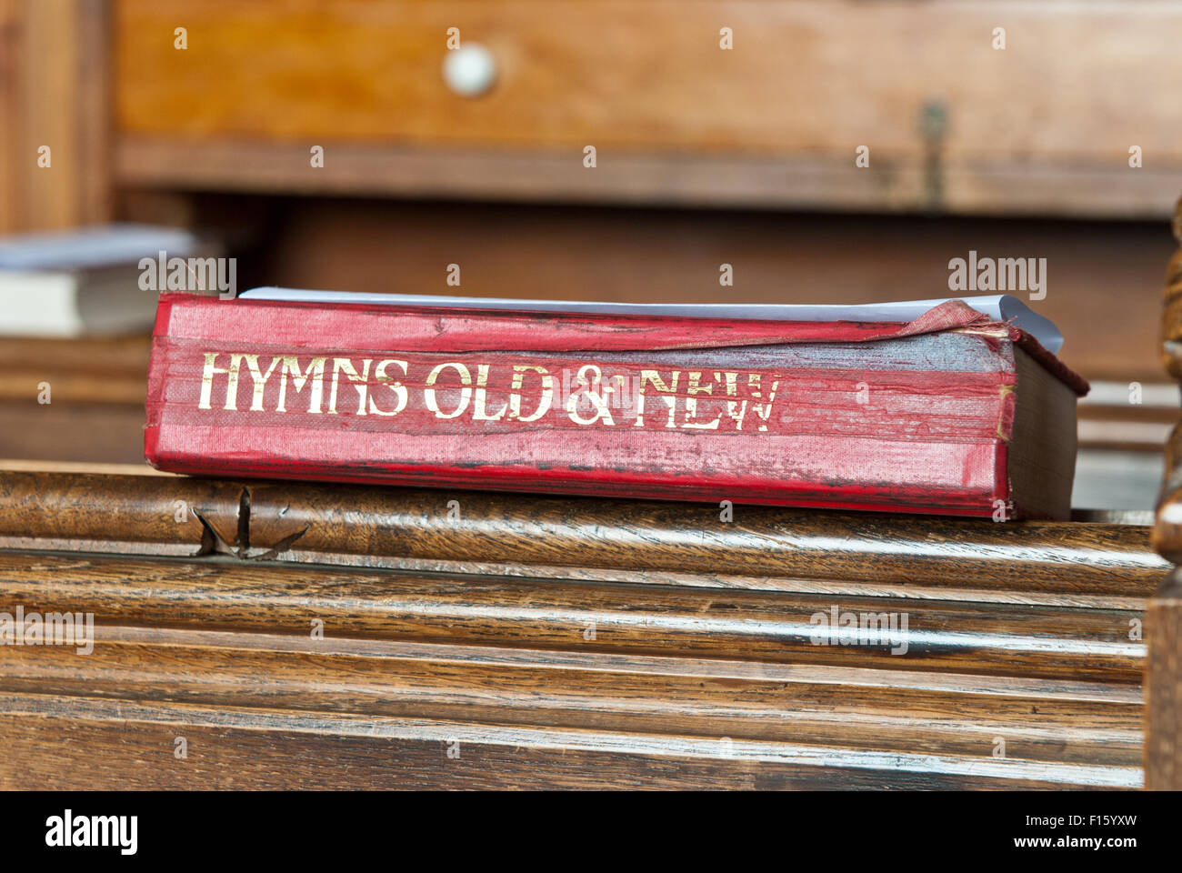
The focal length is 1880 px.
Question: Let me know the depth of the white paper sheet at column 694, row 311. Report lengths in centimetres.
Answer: 41.8

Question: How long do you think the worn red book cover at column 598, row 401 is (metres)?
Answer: 0.202

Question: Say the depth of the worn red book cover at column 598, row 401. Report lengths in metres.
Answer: 0.410

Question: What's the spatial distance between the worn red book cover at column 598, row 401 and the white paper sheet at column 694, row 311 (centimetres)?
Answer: 3.0

